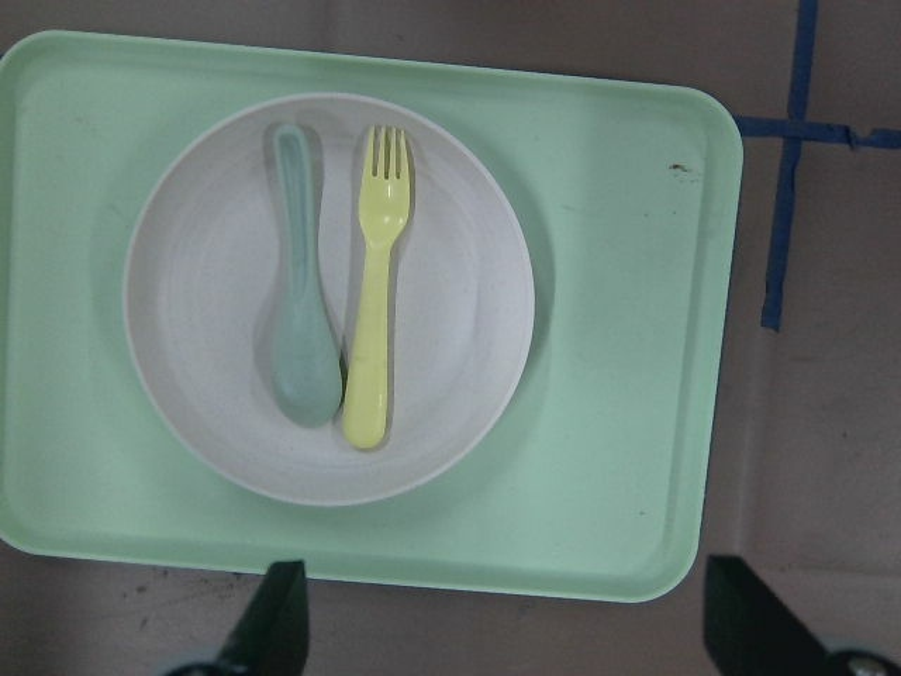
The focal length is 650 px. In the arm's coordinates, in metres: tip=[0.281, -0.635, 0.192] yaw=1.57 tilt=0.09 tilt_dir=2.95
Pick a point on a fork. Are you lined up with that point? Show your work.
Fork: pixel (386, 182)
Going straight down, the gripper lands at: (473, 444)
Offset right in the image ~ -0.040 m
Offset up in the image ~ 0.135 m
Image right, in the arm's axes = (cos(yaw), sin(yaw)) = (cos(1.57), sin(1.57)) = (0.001, 1.000)
Image up, in the arm's axes = (-sin(yaw), cos(yaw)) = (-1.000, 0.001)
Move = offset right * image right + offset up * image up = -0.040 * (0.001, 1.000) + 0.135 * (-1.000, 0.001) = (-0.135, -0.040) m
New position = tip + move = (0.281, -0.635) + (-0.135, -0.040) = (0.146, -0.675) m
Distance to move = sqrt((-0.135)**2 + (-0.040)**2) = 0.141 m
Lined up (within 0.02 m)? 0.141 >= 0.02, so no
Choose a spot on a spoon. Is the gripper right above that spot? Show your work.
Spoon: pixel (307, 383)
Going straight down, the gripper lands at: (473, 444)
Offset right in the image ~ -0.084 m
Offset up in the image ~ 0.035 m
Image right, in the arm's axes = (cos(yaw), sin(yaw)) = (cos(1.57), sin(1.57)) = (0.001, 1.000)
Image up, in the arm's axes = (-sin(yaw), cos(yaw)) = (-1.000, 0.001)
Move = offset right * image right + offset up * image up = -0.084 * (0.001, 1.000) + 0.035 * (-1.000, 0.001) = (-0.035, -0.084) m
New position = tip + move = (0.281, -0.635) + (-0.035, -0.084) = (0.246, -0.719) m
Distance to move = sqrt((-0.035)**2 + (-0.084)**2) = 0.091 m
Lined up (within 0.02 m)? 0.091 >= 0.02, so no
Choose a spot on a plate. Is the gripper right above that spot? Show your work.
Plate: pixel (202, 271)
Going straight down, the gripper lands at: (473, 444)
Offset right in the image ~ -0.136 m
Offset up in the image ~ 0.094 m
Image right, in the arm's axes = (cos(yaw), sin(yaw)) = (cos(1.57), sin(1.57)) = (0.001, 1.000)
Image up, in the arm's axes = (-sin(yaw), cos(yaw)) = (-1.000, 0.001)
Move = offset right * image right + offset up * image up = -0.136 * (0.001, 1.000) + 0.094 * (-1.000, 0.001) = (-0.094, -0.136) m
New position = tip + move = (0.281, -0.635) + (-0.094, -0.136) = (0.187, -0.771) m
Distance to move = sqrt((-0.094)**2 + (-0.136)**2) = 0.165 m
Lined up (within 0.02 m)? 0.165 >= 0.02, so no
